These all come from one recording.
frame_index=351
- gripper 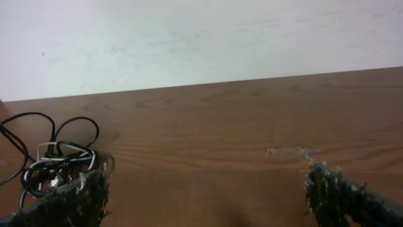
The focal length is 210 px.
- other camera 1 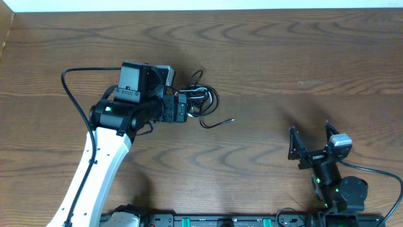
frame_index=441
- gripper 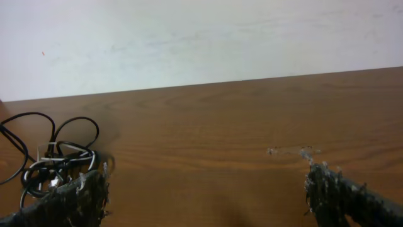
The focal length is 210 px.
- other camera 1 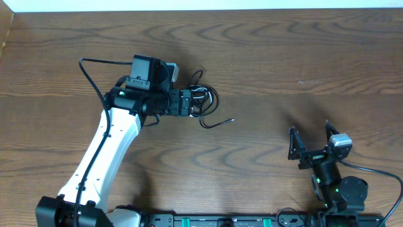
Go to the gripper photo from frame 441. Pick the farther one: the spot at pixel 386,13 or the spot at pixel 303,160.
The spot at pixel 386,13.

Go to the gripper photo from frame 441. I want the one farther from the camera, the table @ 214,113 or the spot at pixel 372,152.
The table @ 214,113.

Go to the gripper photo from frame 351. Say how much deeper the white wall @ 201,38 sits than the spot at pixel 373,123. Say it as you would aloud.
Twenty-two centimetres.

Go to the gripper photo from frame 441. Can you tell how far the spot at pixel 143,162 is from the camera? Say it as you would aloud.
Thirty-seven centimetres.

